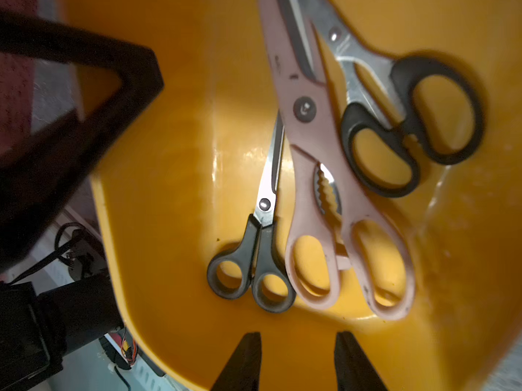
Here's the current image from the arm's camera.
Measured sideways from the fingers, the position of the heaped scissors at column 255, row 247 is 28 mm to the left.
To grasp the dark-handled scissors at column 398, row 75, the jaws have to slide right.
In gripper coordinates, the vertical delta from the gripper's pointing axis to the dark-handled scissors at column 398, row 75 is 88 mm up.
The axial distance from the jaws to the dark-handled scissors at column 398, row 75 is 67 mm.
